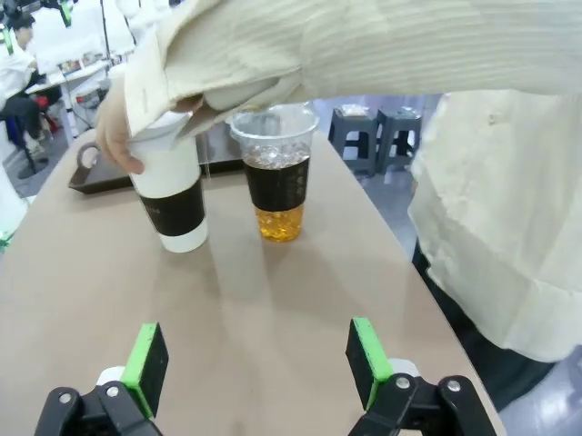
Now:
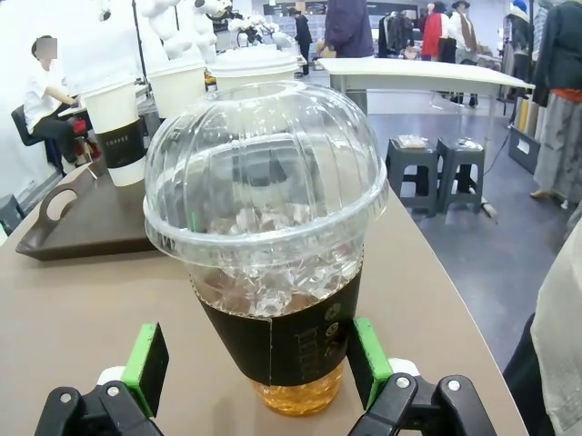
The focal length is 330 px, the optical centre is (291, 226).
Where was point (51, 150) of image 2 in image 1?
[13, 128]
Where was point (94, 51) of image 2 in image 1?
[61, 29]
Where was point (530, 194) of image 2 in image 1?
hidden
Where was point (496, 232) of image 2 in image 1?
hidden
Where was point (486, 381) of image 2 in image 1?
[377, 228]
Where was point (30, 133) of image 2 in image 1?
[1, 111]
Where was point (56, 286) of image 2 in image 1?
[109, 205]
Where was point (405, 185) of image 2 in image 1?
[347, 150]
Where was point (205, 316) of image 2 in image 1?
[221, 205]
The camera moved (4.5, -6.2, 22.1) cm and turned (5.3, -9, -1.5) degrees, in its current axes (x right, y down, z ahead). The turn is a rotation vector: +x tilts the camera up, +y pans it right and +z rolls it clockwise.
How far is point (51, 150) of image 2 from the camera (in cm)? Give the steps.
In image 1: (13, 128)
Lens distortion: too large to triangulate
Estimated depth ≈ 286.6 cm
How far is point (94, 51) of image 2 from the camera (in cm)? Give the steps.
In image 1: (61, 29)
Lens distortion: too large to triangulate
Estimated depth ≈ 175.9 cm
